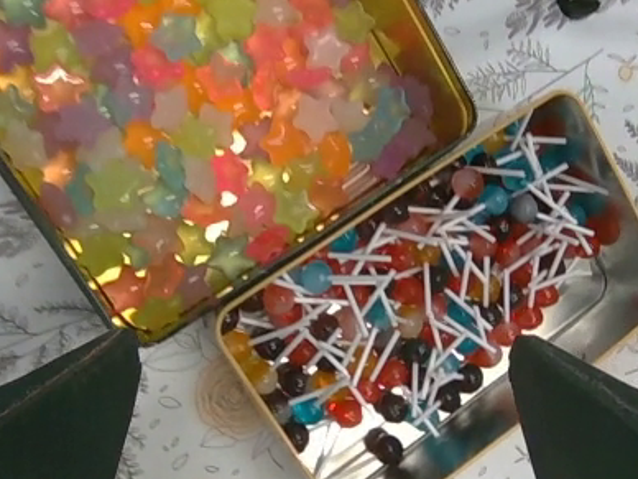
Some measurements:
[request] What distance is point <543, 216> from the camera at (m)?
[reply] About 0.31 m
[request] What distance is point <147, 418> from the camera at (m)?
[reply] About 0.29 m
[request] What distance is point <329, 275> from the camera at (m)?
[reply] About 0.28 m
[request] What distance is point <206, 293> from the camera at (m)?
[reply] About 0.28 m
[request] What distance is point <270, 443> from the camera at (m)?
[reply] About 0.30 m
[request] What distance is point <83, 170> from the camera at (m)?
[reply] About 0.27 m
